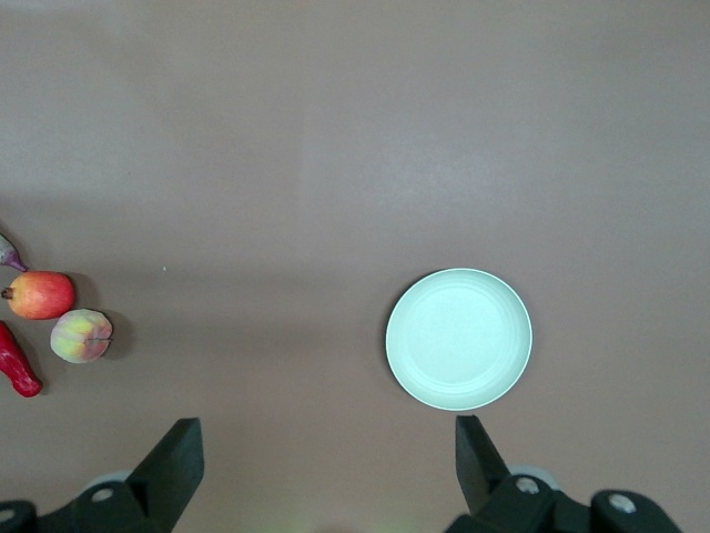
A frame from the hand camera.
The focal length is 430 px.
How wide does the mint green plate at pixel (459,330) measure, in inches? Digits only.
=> 8.7
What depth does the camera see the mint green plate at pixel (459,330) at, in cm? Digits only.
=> 66.9
